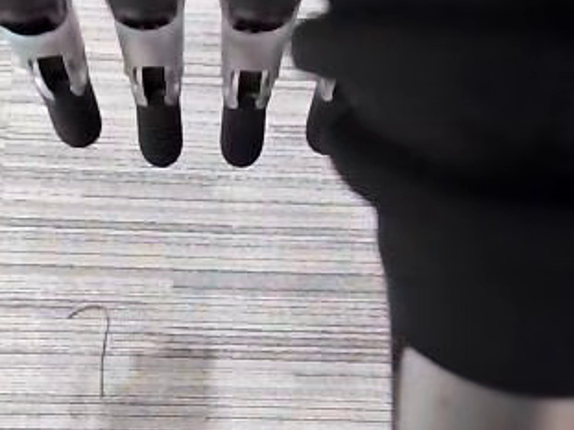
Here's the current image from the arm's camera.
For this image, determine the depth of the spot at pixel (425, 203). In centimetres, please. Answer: 6.6 centimetres
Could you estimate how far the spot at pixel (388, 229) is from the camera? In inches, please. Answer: 2.8 inches
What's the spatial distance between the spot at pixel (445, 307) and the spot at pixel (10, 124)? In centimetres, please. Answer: 65.9 centimetres
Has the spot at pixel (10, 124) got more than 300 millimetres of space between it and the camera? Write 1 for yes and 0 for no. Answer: 1
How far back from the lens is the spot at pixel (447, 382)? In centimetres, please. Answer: 7.4 centimetres
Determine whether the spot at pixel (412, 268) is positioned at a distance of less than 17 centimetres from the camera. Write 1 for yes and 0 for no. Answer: 1
